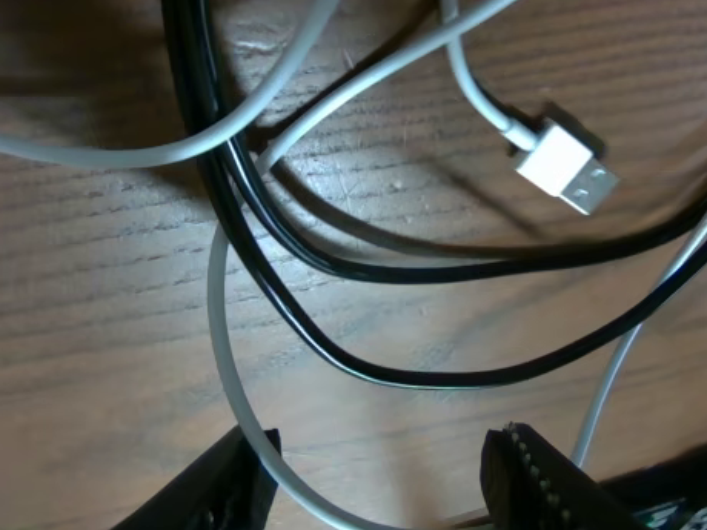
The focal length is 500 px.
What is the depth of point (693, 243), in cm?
15.3
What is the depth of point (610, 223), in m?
0.142
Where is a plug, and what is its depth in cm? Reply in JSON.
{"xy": [560, 166], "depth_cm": 12.0}
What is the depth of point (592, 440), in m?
0.247
